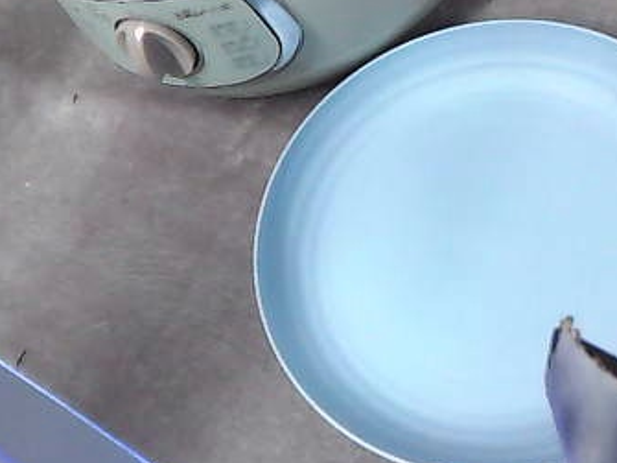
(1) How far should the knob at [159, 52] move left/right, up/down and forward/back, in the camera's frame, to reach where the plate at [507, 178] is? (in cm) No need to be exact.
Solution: 16 centimeters to the right / 6 centimeters down / 1 centimeter back
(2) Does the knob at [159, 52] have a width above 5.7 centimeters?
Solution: No
